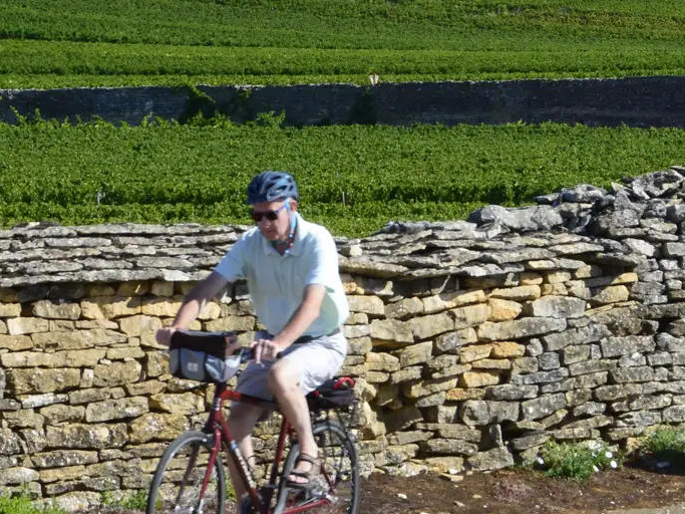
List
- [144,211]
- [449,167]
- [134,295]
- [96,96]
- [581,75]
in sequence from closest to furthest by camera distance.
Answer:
[134,295] < [144,211] < [449,167] < [96,96] < [581,75]

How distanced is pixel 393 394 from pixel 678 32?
212 ft

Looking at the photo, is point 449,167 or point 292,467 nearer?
point 292,467

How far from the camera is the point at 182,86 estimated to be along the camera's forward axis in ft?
150

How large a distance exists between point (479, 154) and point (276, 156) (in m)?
4.02

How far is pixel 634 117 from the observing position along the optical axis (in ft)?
157

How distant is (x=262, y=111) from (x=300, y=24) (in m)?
33.2

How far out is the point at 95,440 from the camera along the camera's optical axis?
12.8 metres

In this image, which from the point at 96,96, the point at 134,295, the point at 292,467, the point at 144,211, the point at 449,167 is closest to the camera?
the point at 292,467

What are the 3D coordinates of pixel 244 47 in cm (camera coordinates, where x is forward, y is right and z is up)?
(6714, -337, 721)

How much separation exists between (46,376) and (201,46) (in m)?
55.2

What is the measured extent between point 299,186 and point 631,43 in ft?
139

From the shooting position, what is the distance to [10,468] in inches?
491

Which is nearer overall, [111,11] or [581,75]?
[581,75]

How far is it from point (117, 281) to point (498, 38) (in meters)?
64.0

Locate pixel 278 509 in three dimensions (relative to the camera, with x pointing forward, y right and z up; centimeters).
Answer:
(1031, -35, -136)

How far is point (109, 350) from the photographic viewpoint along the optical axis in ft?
42.0

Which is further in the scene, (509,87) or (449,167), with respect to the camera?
(509,87)

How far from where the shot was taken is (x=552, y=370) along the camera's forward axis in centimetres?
1443

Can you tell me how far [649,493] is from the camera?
45.3 feet

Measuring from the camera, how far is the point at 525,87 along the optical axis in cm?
4785

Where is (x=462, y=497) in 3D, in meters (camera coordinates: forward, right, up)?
(13.45, 0.85, -1.69)

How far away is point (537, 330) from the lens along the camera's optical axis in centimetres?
1441
